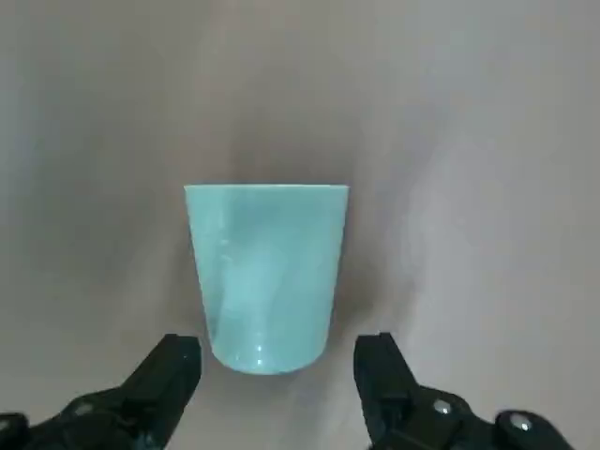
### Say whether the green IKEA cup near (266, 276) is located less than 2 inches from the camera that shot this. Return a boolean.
false

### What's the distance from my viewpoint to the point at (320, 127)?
20.4 centimetres

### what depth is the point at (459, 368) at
20.0 centimetres

